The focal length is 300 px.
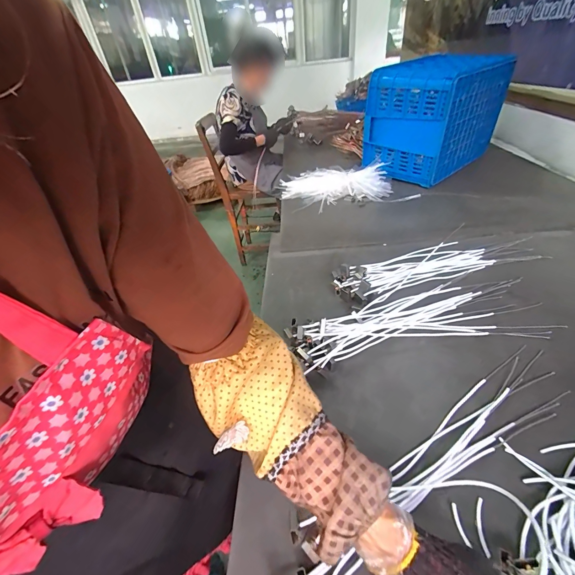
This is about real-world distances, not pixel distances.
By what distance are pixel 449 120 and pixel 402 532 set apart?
1334mm

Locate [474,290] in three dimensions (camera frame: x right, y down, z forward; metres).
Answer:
(0.476, 0.009, 0.761)

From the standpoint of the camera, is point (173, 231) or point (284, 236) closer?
point (173, 231)

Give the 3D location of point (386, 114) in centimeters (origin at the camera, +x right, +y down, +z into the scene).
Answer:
(42.6, -74.6, 128.8)

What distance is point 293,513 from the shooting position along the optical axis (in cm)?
42.5

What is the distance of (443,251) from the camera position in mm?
902

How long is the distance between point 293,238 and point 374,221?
0.323 m

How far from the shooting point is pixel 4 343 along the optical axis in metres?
0.149

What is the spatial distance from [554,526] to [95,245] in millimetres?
624

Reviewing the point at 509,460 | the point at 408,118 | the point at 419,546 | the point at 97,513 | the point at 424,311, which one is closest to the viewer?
the point at 97,513

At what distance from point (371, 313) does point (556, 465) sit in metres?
0.390

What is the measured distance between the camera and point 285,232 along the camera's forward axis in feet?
3.639

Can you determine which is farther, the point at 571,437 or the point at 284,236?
the point at 284,236

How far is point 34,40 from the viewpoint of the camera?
0.119 meters

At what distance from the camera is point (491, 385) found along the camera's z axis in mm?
573

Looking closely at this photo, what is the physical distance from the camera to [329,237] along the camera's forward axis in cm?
106.1

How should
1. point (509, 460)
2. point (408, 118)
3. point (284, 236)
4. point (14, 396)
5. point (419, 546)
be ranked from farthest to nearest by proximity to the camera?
1. point (408, 118)
2. point (284, 236)
3. point (509, 460)
4. point (419, 546)
5. point (14, 396)

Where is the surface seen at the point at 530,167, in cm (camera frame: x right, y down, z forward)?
(120.5, -59.4, 148.2)

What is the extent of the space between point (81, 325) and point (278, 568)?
443 mm

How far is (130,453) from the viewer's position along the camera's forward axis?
0.325m

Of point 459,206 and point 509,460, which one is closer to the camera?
point 509,460

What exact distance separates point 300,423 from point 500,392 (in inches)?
18.97

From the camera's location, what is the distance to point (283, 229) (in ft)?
3.694
